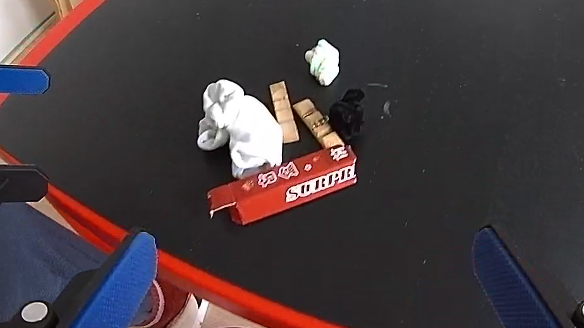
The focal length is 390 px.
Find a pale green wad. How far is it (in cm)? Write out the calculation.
Location: (324, 62)
Edges: (312, 48), (336, 76)
Span in the image = sqrt((336 - 312)**2 + (76 - 48)**2) = 37 px
Physical span ~ 3.0 cm
Depth = focal length * physical span / span in the image = 390 * 3.0 / 37 = 31.6 cm
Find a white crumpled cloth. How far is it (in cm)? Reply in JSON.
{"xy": [239, 124], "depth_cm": 24.6}
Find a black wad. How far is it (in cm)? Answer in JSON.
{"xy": [348, 112], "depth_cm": 25.7}
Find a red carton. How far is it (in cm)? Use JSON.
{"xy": [291, 186], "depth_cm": 23.3}
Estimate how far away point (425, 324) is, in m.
0.182
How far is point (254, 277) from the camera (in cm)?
20.9
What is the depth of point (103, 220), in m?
0.238
